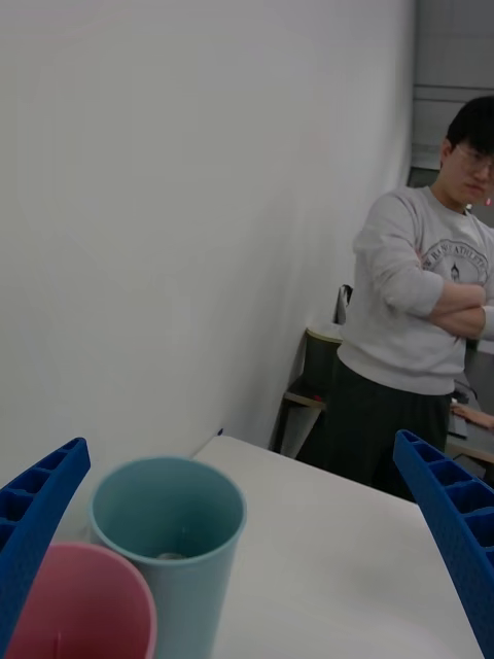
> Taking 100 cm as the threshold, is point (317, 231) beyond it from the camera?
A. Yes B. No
A. Yes
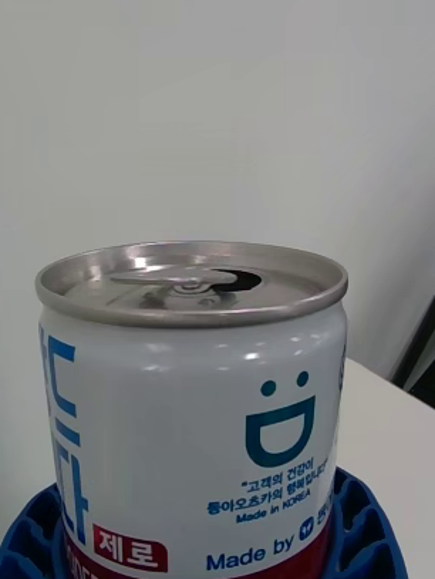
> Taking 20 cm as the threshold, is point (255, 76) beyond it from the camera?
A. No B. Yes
B. Yes
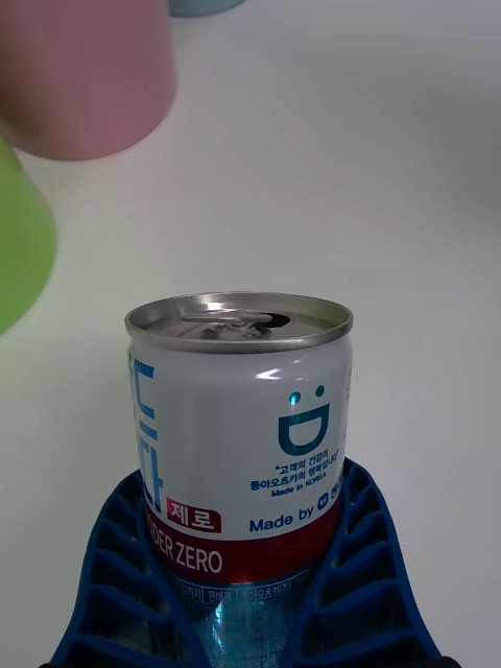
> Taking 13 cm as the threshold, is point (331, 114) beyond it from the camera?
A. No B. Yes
B. Yes
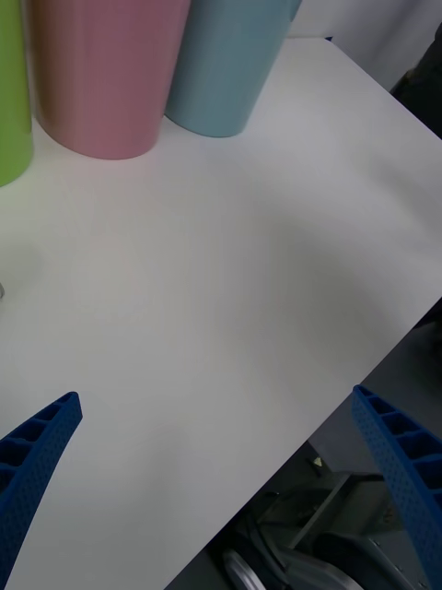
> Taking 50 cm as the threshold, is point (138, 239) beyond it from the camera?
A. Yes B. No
B. No
